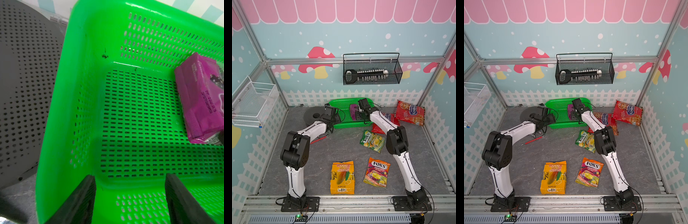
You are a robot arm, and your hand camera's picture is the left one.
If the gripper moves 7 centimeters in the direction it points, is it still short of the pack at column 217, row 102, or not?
yes
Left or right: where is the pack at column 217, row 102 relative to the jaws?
Measured against the claw, the pack at column 217, row 102 lies right.
